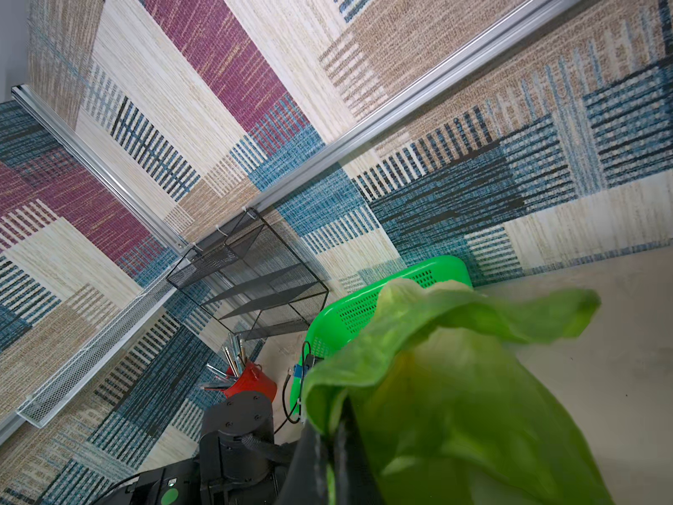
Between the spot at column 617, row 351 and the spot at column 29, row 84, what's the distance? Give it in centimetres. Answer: around 130.6cm
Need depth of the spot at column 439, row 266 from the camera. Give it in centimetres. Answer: around 57.2cm
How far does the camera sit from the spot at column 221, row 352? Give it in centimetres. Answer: around 95.0cm
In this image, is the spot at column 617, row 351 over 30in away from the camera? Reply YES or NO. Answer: NO
